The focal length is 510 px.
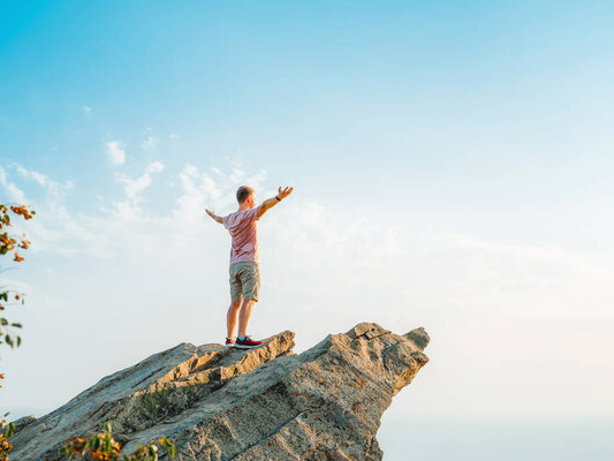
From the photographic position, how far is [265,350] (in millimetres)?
11906

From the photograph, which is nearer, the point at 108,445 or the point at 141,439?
the point at 108,445

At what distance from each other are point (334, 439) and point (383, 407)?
1330 millimetres

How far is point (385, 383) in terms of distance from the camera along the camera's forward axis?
971cm

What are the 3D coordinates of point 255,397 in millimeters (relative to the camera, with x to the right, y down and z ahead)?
(-881, 2846, 8644)

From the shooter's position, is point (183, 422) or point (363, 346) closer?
point (183, 422)

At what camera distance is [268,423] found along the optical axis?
27.2 feet

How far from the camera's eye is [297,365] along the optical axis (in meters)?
9.40

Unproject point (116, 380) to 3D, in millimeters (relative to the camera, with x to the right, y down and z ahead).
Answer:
(-4340, 3445, 11674)

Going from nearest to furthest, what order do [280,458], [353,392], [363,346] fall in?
[280,458]
[353,392]
[363,346]

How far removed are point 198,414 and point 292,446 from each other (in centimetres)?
164

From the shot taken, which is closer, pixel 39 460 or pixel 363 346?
pixel 39 460

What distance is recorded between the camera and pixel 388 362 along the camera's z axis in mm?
10539

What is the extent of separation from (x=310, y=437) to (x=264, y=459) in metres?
0.86

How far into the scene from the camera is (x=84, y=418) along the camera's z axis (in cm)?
894

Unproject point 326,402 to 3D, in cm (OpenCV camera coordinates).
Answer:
(34, 295, 862)

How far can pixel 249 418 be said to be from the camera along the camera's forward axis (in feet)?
27.2

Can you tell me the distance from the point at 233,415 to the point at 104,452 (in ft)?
13.4

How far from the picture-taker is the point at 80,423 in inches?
350

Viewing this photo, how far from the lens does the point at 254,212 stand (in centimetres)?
1236

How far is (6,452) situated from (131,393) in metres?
2.22

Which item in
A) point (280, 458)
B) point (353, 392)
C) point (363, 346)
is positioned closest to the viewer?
point (280, 458)

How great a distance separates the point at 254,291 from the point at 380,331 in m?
3.16
